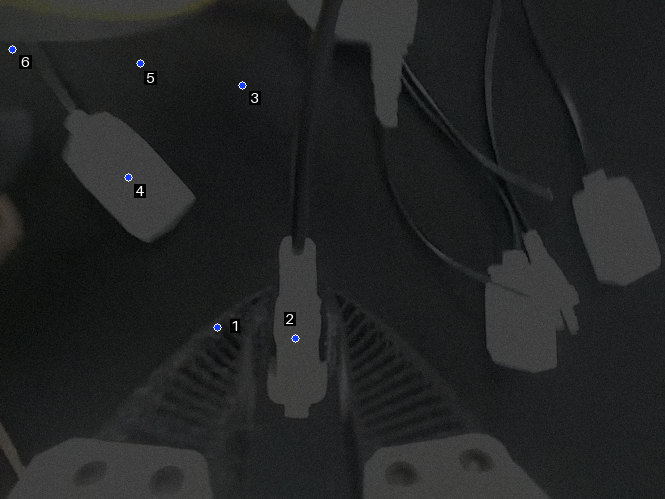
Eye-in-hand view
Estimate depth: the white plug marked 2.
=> about 12.0 centimetres
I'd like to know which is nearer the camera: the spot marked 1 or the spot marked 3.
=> the spot marked 1
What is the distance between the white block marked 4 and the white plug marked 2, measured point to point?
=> about 14.7 centimetres
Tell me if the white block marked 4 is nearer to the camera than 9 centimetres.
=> no
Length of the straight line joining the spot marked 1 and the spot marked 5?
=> about 16.8 centimetres
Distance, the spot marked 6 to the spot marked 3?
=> about 10.3 centimetres
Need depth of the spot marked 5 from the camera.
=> about 22.3 centimetres
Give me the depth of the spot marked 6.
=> about 21.2 centimetres
